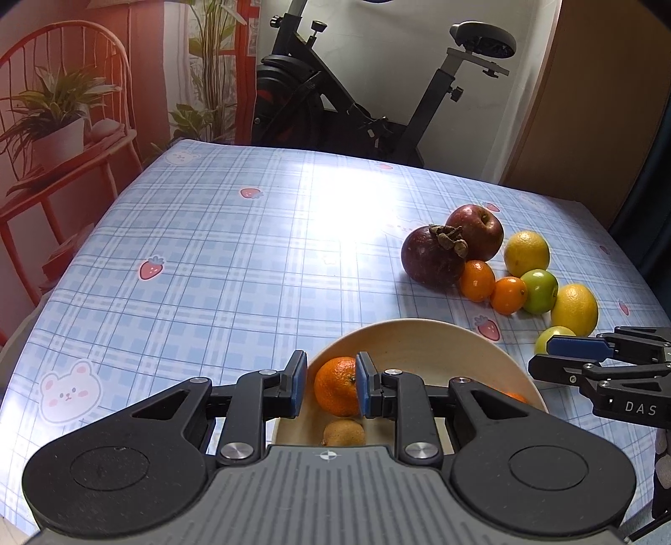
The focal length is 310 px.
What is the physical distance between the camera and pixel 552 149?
1.717ft

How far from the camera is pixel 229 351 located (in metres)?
0.221

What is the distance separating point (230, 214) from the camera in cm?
33.6

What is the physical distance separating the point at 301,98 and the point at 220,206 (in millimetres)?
870

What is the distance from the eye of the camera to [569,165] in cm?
52.5

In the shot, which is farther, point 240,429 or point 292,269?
point 292,269

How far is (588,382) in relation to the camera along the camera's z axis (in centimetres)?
13.4

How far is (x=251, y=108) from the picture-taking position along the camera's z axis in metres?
0.995

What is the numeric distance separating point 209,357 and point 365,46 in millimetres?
1361

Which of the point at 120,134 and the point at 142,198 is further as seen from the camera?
the point at 120,134

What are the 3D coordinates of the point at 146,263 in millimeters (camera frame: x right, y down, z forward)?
(-182, -20, 269)

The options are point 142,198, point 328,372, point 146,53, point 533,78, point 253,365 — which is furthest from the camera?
point 533,78

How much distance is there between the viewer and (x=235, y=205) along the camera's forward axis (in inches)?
13.72

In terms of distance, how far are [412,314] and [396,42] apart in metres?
1.255

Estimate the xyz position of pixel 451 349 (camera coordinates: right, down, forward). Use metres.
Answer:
(0.093, 0.051, 0.225)

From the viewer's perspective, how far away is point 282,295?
26.6 cm

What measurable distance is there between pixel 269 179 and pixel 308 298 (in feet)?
0.688

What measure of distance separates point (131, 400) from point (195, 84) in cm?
90.2

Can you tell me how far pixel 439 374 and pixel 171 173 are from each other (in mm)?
426

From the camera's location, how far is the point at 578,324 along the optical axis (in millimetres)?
233

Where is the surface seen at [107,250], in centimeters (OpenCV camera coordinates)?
(-24.2, -3.6, 27.5)

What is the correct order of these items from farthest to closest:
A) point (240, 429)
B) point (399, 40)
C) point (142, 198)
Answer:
point (399, 40), point (142, 198), point (240, 429)

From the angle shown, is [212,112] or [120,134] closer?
[120,134]
